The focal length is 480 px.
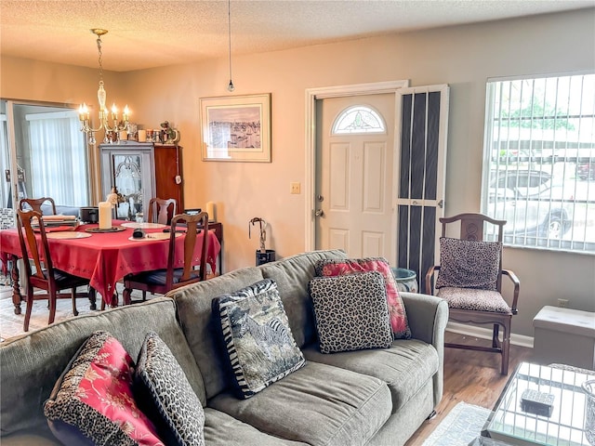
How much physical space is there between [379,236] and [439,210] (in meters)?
0.65

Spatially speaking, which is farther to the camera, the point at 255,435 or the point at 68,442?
the point at 255,435

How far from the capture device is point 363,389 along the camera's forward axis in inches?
76.5

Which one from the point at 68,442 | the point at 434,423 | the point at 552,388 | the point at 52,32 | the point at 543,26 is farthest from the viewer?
the point at 52,32

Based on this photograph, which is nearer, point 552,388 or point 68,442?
point 68,442

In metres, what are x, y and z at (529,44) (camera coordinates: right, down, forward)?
(1.67, -1.29, 3.43)

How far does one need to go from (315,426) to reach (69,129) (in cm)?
565

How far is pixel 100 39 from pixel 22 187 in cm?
244

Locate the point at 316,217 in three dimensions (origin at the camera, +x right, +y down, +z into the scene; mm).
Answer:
(186, -50, 4660)

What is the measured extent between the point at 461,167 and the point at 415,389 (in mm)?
2122

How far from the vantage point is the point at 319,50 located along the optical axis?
4.38m

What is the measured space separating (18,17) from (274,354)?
3.23m

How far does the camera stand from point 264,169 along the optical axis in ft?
16.1

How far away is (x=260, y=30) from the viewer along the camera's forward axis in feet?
12.7

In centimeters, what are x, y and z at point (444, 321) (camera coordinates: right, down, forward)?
(80, 54, 258)

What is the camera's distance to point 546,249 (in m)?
3.50

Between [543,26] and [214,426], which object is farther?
[543,26]

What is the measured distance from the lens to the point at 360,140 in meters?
4.30

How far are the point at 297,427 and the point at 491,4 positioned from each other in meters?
2.90

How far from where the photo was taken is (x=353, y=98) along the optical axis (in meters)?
4.29

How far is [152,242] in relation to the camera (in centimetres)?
350

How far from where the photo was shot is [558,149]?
3.45 meters

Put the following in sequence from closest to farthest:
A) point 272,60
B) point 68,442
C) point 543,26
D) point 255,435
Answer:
point 68,442
point 255,435
point 543,26
point 272,60
